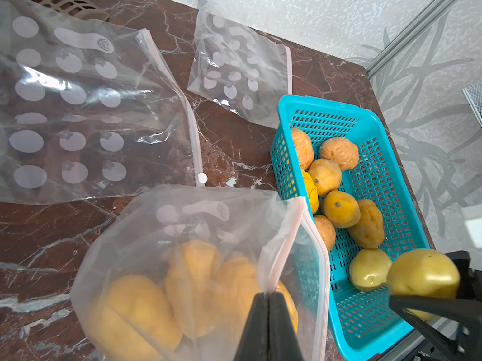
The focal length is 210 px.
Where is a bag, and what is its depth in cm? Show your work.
Location: (84, 114)
Edges: (75, 18), (93, 197)
Span in the image = sqrt((93 - 75)^2 + (197 - 18)^2) = 180 px
True span: about 23.8 cm
Depth = focal length * true span / span in the image = 210 * 23.8 / 180 = 27.8 cm
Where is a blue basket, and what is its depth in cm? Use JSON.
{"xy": [371, 329], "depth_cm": 28.6}
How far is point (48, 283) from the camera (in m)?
0.217
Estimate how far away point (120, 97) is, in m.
0.301
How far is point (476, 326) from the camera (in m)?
0.181
